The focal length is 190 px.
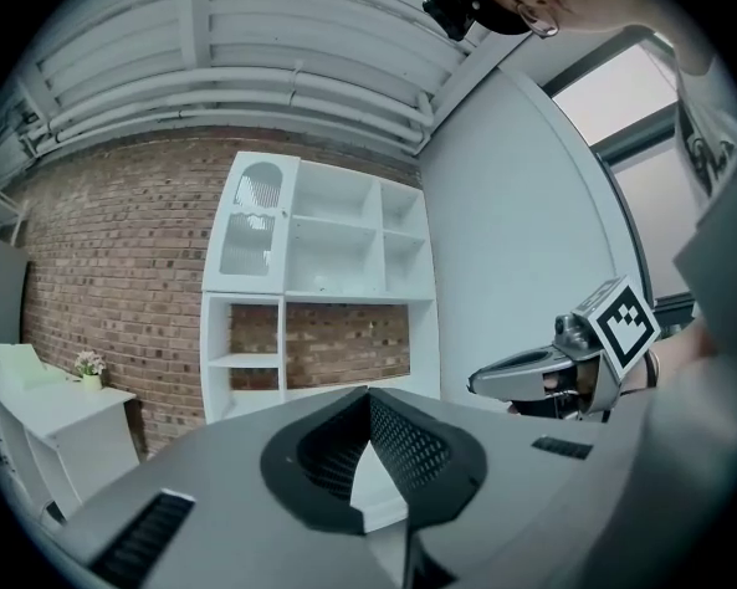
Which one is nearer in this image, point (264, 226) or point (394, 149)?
point (264, 226)

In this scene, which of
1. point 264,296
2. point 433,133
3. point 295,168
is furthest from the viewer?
point 433,133

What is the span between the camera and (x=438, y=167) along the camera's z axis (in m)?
1.297

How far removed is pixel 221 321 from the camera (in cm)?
66.6

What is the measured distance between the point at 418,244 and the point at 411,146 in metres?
0.969

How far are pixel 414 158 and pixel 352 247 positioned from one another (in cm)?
122.8

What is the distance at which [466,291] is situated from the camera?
1107 mm

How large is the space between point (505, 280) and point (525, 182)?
543mm

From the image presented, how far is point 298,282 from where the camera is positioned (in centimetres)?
91.1

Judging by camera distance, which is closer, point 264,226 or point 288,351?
point 264,226

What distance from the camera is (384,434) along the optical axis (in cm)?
8.6

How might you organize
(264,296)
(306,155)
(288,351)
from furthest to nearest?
(306,155)
(288,351)
(264,296)

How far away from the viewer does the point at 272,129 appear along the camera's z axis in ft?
3.392

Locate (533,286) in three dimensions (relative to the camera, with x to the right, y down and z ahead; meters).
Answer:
(0.795, -0.037, 0.730)

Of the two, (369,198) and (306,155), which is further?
(306,155)

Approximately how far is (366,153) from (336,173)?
2.385 feet

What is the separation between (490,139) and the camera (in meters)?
0.852

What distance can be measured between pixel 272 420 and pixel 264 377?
977 millimetres

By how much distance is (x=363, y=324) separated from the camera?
3.584 ft

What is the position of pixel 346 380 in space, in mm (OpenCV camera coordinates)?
(-127, 488, 1002)

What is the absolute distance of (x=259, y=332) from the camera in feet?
2.826

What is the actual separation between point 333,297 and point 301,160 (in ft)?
2.211

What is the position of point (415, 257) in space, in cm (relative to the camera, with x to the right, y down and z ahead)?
(26.8, -20.9, 103.5)
